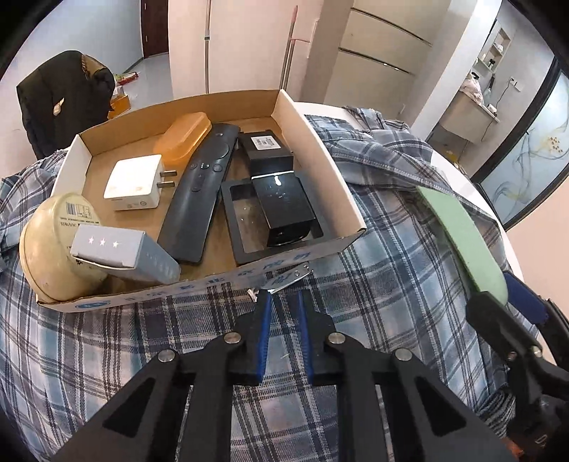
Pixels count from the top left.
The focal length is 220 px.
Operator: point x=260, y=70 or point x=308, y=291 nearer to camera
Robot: Point x=308, y=291.
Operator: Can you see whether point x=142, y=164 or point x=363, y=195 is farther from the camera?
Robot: Point x=363, y=195.
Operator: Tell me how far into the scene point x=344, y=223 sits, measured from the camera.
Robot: ~0.156 meters.
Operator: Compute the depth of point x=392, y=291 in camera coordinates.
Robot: ~0.162 meters.
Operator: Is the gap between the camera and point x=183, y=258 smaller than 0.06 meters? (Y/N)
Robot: N.
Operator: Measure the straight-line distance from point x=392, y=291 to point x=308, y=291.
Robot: ~0.073 meters.
